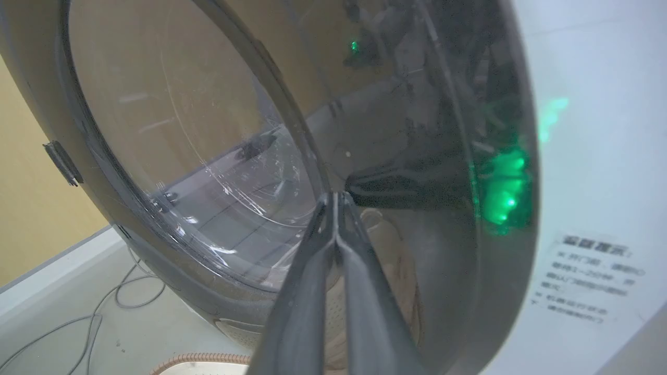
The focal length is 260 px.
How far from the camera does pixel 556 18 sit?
0.228 feet

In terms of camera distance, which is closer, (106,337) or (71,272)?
(106,337)

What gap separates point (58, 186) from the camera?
2.506 feet

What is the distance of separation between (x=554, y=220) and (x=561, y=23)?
7.1 centimetres

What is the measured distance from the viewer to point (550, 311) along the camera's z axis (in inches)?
4.73

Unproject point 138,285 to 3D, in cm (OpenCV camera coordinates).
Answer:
(-59.0, 30.4, 75.9)

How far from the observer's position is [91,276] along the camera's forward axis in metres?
0.810

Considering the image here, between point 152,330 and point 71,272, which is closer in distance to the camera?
point 152,330

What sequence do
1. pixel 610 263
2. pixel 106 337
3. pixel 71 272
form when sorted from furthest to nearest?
pixel 71 272
pixel 106 337
pixel 610 263

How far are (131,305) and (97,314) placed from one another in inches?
3.89

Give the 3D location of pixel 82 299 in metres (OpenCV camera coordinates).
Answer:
(-0.759, 0.344, 0.736)

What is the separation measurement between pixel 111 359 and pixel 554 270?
2.822ft

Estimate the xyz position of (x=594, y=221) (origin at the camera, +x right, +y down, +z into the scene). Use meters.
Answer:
(0.100, 0.013, 0.093)

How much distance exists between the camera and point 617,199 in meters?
0.085

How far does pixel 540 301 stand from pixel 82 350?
0.940m

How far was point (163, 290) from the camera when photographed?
0.731 m

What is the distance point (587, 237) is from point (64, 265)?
1.248 meters

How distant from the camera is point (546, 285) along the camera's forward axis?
11.5 cm

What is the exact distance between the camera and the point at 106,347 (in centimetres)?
60.1

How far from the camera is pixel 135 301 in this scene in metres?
0.708

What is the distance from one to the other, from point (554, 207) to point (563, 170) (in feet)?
0.051

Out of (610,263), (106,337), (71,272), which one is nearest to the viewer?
(610,263)
